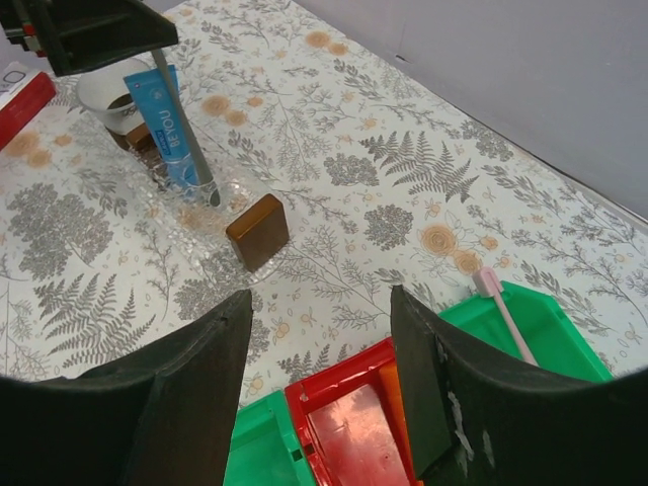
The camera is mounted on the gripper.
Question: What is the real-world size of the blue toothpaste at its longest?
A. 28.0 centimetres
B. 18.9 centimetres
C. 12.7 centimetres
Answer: C. 12.7 centimetres

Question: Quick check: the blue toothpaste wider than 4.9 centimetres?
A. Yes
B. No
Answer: B. No

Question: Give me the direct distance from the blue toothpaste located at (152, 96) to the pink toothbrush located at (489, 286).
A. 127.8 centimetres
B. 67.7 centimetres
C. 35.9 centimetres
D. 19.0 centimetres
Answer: C. 35.9 centimetres

